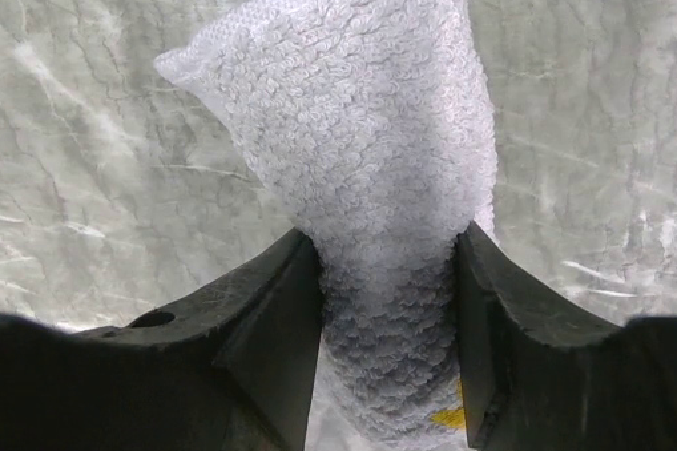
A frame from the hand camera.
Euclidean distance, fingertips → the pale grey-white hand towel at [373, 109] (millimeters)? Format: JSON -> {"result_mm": 45}
